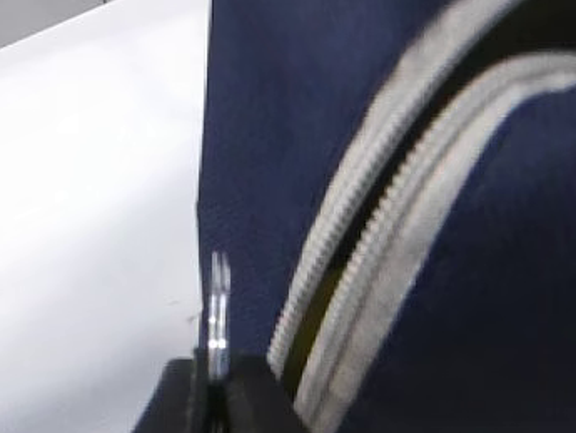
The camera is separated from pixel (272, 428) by 3.7 inches.
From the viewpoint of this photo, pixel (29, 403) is 13.4 inches away.
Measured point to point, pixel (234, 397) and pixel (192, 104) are 18.6 inches apart.
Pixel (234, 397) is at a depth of 4.0 inches.
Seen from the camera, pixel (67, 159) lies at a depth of 20.3 inches.
